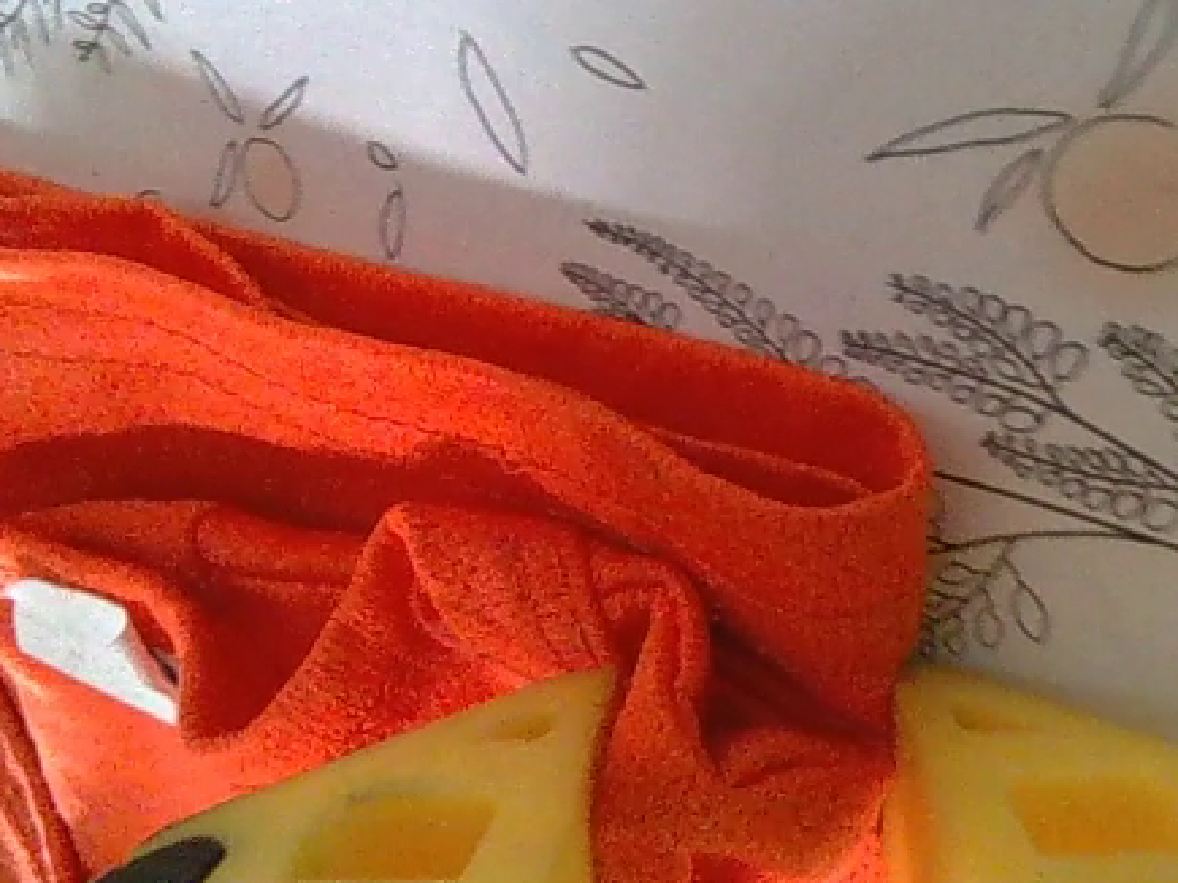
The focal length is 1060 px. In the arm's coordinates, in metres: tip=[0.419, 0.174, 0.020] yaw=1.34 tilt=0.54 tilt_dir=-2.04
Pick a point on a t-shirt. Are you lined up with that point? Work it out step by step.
T-shirt: pixel (759, 751)
Going straight down, the gripper lands at: (752, 718)
Error right in the image ~ 0.005 m
Error up in the image ~ 0.004 m
Image right, in the arm's axes = (cos(yaw), sin(yaw)) = (cos(1.34), sin(1.34)) = (0.229, 0.973)
Image up, in the arm's axes = (-sin(yaw), cos(yaw)) = (-0.973, 0.229)
Move = error right * image right + error up * image up = 0.005 * (0.229, 0.973) + 0.004 * (-0.973, 0.229) = (-0.003, 0.006) m
New position = tip + move = (0.419, 0.174) + (-0.003, 0.006) = (0.416, 0.180) m
Length of the move = sqrt((-0.003)**2 + 0.006**2) = 0.007 m
Lined up (within 0.02 m)? 0.007 < 0.02, so yes
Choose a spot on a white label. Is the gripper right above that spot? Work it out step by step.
White label: pixel (96, 643)
Going straight down, the gripper lands at: (752, 718)
Error right in the image ~ -0.068 m
Error up in the image ~ -0.004 m
Image right, in the arm's axes = (cos(yaw), sin(yaw)) = (cos(1.34), sin(1.34)) = (0.229, 0.973)
Image up, in the arm's axes = (-sin(yaw), cos(yaw)) = (-0.973, 0.229)
Move = error right * image right + error up * image up = -0.068 * (0.229, 0.973) + (-0.004) * (-0.973, 0.229) = (-0.012, -0.067) m
New position = tip + move = (0.419, 0.174) + (-0.012, -0.067) = (0.407, 0.107) m
Length of the move = sqrt((-0.012)**2 + (-0.067)**2) = 0.068 m
Lined up (within 0.02 m)? 0.068 >= 0.02, so no
